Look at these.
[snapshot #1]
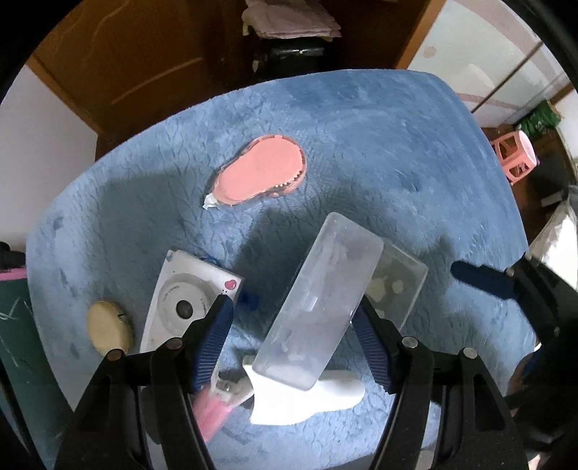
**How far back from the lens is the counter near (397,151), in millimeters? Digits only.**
172

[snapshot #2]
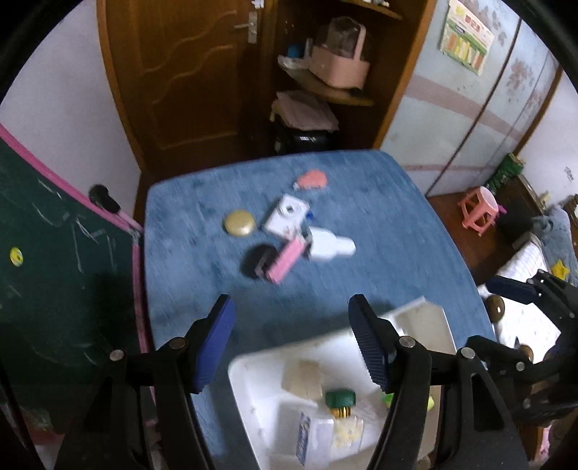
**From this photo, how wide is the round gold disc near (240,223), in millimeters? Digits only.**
54

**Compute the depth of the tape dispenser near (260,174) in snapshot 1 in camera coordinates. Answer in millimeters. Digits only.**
150

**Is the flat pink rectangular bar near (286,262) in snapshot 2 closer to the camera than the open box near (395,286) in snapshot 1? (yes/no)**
No

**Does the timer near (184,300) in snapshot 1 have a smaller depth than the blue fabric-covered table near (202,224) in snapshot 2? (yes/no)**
Yes

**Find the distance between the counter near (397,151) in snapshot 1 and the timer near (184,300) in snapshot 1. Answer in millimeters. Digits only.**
208

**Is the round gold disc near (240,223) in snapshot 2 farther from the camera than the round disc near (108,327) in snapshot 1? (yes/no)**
Yes

